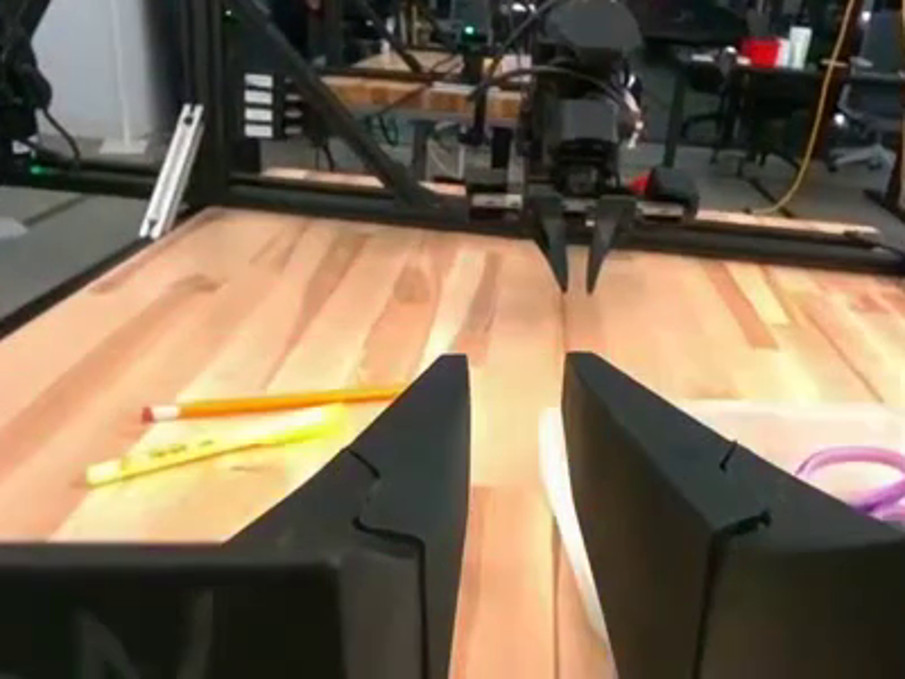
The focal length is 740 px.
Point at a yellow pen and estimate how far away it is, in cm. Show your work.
Position in the image: (308, 426)
Edge pixels: (86, 479), (343, 416)
Apparent size = √((343 - 86)² + (479 - 416)²) = 265 px
True size ≈ 13.5 cm
Distance from the camera = focal length × true size / apparent size = 740 × 13.5 / 265 = 37.7 cm
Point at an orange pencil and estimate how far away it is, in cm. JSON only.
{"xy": [207, 408], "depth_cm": 42.1}
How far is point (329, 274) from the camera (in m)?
0.63
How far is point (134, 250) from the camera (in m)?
0.66
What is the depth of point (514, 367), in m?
0.50
